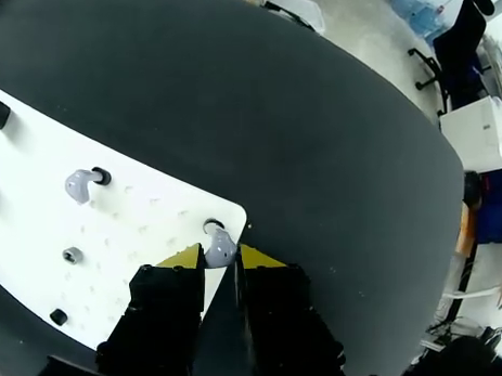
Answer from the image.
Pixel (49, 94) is 0.0 centimetres above the table.
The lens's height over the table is 15.8 centimetres.
